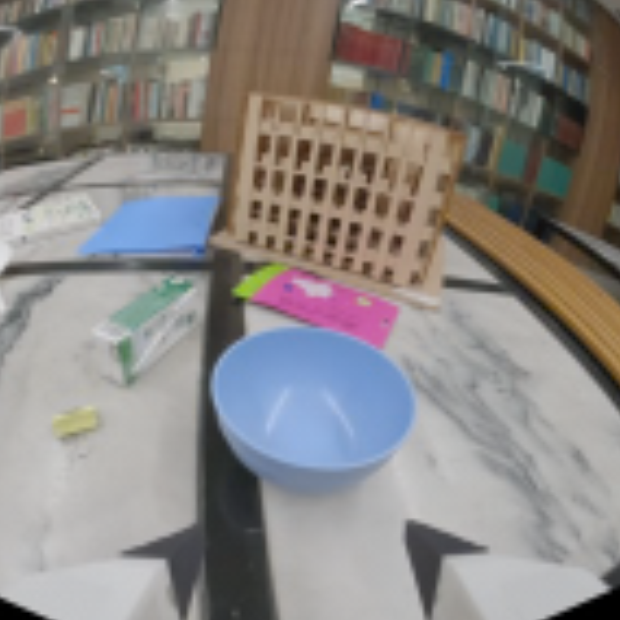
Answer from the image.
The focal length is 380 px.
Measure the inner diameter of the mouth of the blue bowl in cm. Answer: 14.4
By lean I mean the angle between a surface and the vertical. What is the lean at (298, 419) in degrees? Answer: 76
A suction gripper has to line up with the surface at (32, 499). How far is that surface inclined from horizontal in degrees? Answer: 0
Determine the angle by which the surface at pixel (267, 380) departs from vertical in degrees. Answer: 27
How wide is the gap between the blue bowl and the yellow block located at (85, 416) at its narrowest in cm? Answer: 10.7
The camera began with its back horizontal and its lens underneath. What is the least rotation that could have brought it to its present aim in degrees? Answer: 60
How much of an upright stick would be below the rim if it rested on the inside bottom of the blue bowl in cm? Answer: 6.7
